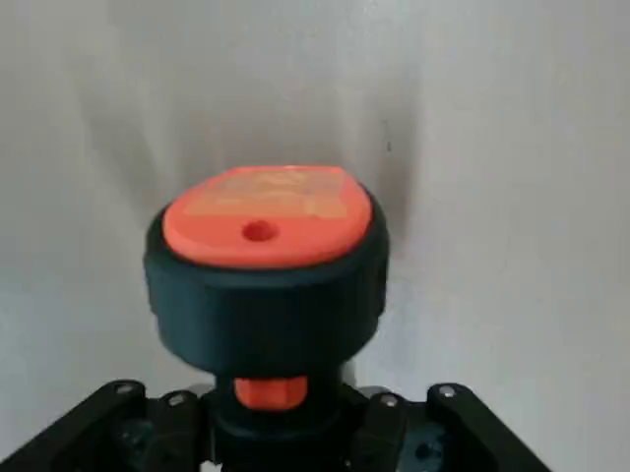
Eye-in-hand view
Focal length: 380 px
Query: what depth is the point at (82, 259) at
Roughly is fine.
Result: 18 cm
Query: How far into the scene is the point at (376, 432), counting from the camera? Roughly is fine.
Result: 9 cm
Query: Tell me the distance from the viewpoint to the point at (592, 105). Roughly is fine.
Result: 15 cm
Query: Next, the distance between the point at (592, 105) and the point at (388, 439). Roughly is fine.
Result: 15 cm
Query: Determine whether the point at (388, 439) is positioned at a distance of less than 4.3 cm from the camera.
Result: nope
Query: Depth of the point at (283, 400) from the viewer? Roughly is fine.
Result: 10 cm
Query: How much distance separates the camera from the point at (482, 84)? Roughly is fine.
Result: 15 cm
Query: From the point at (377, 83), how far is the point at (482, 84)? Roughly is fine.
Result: 4 cm
